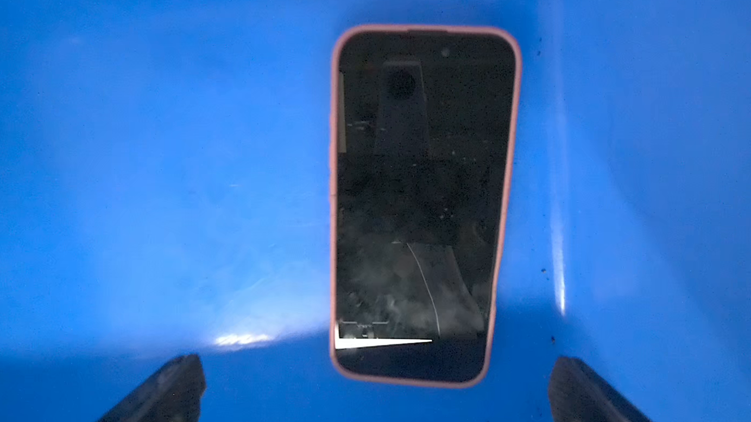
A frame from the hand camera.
will need to grip the pink-edged phone, how wide is it
Use a full sentence.
Answer: The real-world width of the pink-edged phone is close to 7.7 cm.
Please tell me the depth of the pink-edged phone as seen from the camera. Use a full sentence.
Answer: The photo places the pink-edged phone at a depth of 15.6 cm.
What's the real length of the pink-edged phone, longest dimension? Use a full sentence.
Answer: Lengthwise, the pink-edged phone comes in at around 15.1 cm.
